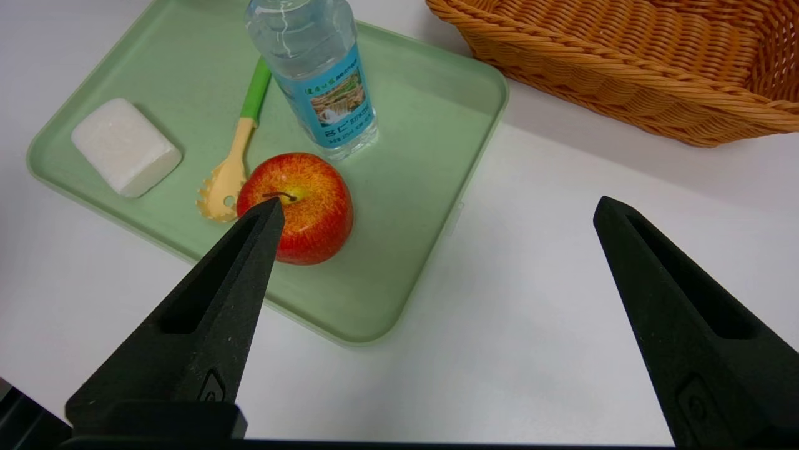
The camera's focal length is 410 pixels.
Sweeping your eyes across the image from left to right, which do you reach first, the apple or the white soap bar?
the white soap bar
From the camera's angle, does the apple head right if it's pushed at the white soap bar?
no
